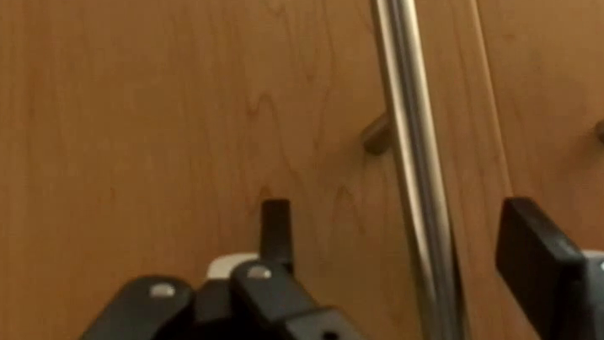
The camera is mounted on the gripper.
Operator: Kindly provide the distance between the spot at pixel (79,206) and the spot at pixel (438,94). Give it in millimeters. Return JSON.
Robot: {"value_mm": 114}
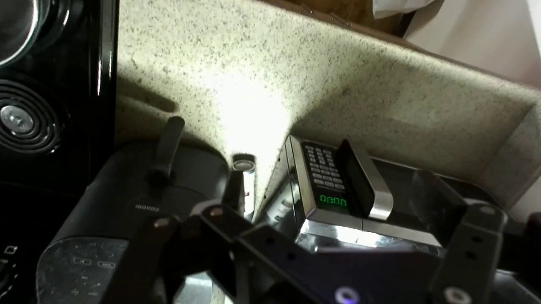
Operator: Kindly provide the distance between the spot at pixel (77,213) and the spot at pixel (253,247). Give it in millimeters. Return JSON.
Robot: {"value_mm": 491}
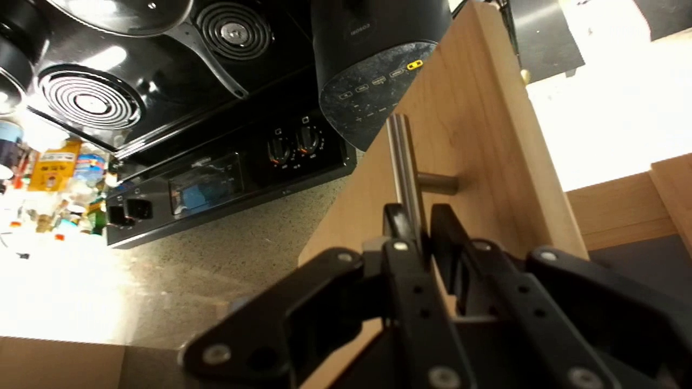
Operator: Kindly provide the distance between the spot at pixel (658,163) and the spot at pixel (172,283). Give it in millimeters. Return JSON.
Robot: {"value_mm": 1149}
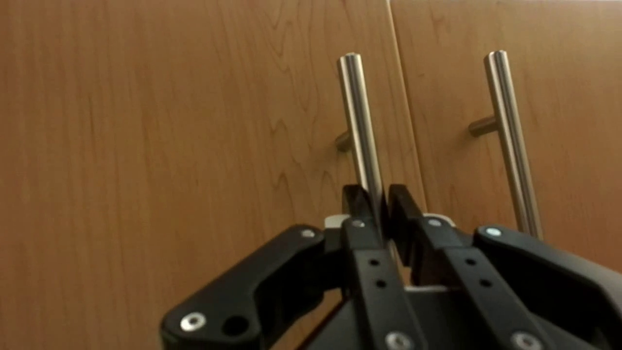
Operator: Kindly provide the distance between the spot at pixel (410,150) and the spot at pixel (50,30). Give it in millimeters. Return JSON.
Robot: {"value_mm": 188}
